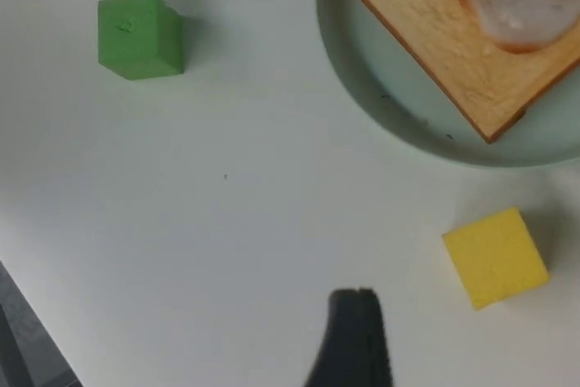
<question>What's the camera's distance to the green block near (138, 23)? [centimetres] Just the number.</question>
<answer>38.9</answer>
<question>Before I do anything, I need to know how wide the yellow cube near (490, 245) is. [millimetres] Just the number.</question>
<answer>34</answer>
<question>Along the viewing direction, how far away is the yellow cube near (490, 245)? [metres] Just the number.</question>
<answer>0.323</answer>
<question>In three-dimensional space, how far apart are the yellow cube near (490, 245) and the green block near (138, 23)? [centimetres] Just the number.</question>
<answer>20.9</answer>
